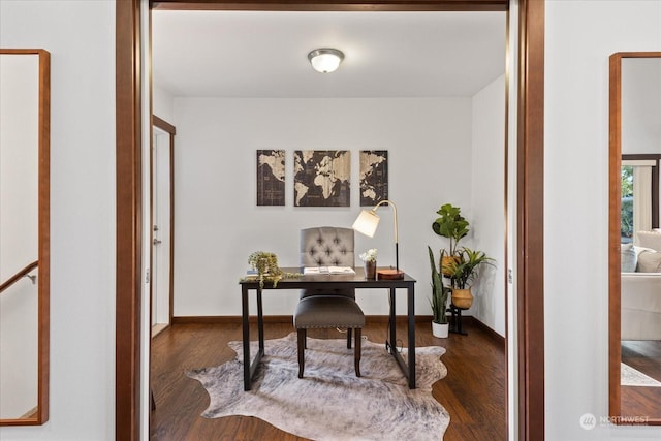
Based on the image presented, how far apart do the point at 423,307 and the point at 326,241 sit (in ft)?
5.27

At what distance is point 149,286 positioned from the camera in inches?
62.5

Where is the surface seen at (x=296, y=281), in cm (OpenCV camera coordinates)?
(-22, 40, 255)

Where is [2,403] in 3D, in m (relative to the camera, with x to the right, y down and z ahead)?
(-1.21, 0.67, 1.44)

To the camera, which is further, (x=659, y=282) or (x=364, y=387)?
(x=364, y=387)

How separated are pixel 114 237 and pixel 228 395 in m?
1.50

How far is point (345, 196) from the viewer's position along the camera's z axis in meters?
4.24

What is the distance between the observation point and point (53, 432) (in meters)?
1.48

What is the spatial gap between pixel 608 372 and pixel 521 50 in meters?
1.26

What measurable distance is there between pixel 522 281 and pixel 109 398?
1628 millimetres

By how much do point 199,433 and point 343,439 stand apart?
0.76 meters

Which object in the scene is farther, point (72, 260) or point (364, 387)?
point (364, 387)

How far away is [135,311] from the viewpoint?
58.6 inches

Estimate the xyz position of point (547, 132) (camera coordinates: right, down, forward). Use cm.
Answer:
(82, -33, 149)

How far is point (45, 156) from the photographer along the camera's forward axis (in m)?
1.45

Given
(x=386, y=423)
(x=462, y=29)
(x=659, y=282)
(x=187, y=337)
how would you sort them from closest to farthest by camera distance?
(x=659, y=282) < (x=386, y=423) < (x=462, y=29) < (x=187, y=337)

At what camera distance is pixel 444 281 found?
167 inches

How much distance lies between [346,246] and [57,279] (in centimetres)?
223

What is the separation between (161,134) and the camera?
4090 millimetres

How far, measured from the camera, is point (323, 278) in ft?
8.66

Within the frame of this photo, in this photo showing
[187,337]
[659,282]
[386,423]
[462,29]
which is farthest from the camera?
[187,337]

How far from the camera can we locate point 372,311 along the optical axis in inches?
169

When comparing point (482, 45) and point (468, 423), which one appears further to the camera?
point (482, 45)
